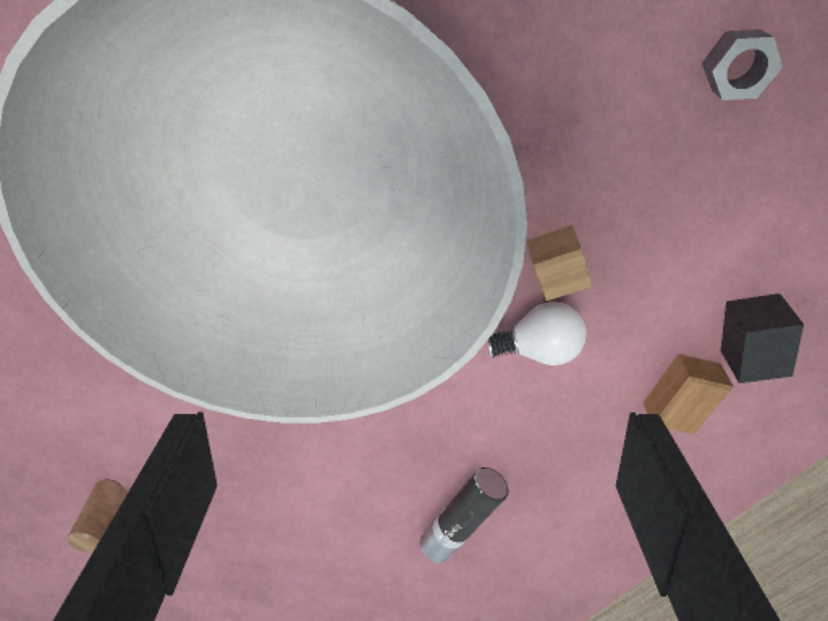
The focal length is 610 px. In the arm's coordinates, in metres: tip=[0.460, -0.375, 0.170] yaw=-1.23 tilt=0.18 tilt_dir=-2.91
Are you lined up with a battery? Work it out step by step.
Battery: at (464, 515)
Where the gripper would land: (424, 126)
Error right in the image ≈ 0.024 m
Error up in the image ≈ -0.217 m
Image right, in the arm's axes = (cos(yaw), sin(yaw)) = (cos(-1.23), sin(-1.23)) = (0.334, -0.942)
Image up, in the arm's axes = (-sin(yaw), cos(yaw)) = (0.942, 0.334)
Move = error right × image right + error up × image up = 0.024 × (0.334, -0.942) + (-0.217) × (0.942, 0.334) = (-0.196, -0.095) m
Target = tip + move = (0.460, -0.375) + (-0.196, -0.095) = (0.264, -0.470) m
Length of the move = √((-0.196)² + (-0.095)²) = 0.218 m
Lined up (within 0.02 m)? 0.218 ≥ 0.02, so no
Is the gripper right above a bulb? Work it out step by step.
Bulb: at (544, 335)
Where the gripper would land: (424, 126)
Error right in the image ≈ 0.050 m
Error up in the image ≈ -0.084 m
Image right, in the arm's axes = (cos(yaw), sin(yaw)) = (cos(-1.23), sin(-1.23)) = (0.334, -0.942)
Image up, in the arm's axes = (-sin(yaw), cos(yaw)) = (0.942, 0.334)
Move = error right × image right + error up × image up = 0.050 × (0.334, -0.942) + (-0.084) × (0.942, 0.334) = (-0.062, -0.075) m
Target = tip + move = (0.460, -0.375) + (-0.062, -0.075) = (0.398, -0.450) m
Length of the move = √((-0.062)² + (-0.075)²) = 0.097 m
Lined up (within 0.02 m)? 0.097 ≥ 0.02, so no
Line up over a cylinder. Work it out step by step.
Cylinder: at (96, 515)
Where the gripper would land: (424, 126)
Error right in the image ≈ -0.180 m
Error up in the image ≈ -0.216 m
Image right, in the arm's axes = (cos(yaw), sin(yaw)) = (cos(-1.23), sin(-1.23)) = (0.334, -0.942)
Image up, in the arm's axes = (-sin(yaw), cos(yaw)) = (0.942, 0.334)
Move = error right × image right + error up × image up = -0.180 × (0.334, -0.942) + (-0.216) × (0.942, 0.334) = (-0.264, 0.097) m
Target = tip + move = (0.460, -0.375) + (-0.264, 0.097) = (0.196, -0.278) m
Length of the move = √((-0.264)² + 0.097²) = 0.281 m
Lined up before the move (within 0.02 m)? 0.281 ≥ 0.02, so no
